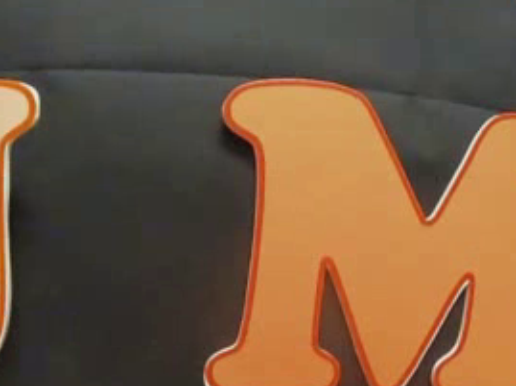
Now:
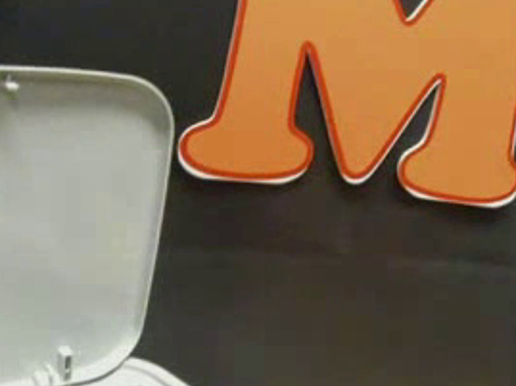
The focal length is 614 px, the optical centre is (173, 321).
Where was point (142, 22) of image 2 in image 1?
[164, 244]
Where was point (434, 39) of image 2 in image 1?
[458, 234]
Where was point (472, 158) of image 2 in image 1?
[511, 356]
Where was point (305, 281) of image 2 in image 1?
out of view
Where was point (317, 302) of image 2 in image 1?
out of view
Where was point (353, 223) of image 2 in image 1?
out of view
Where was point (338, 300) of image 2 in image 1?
out of view
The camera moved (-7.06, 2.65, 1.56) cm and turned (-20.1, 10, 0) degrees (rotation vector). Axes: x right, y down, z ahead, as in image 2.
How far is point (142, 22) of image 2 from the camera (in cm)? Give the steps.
Match in image 1: (164, 244)
Lens distortion: too large to triangulate
Depth ~ 44.6 cm
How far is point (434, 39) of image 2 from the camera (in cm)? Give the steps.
Match in image 1: (458, 234)
Lens distortion: too large to triangulate
Depth ~ 48.8 cm
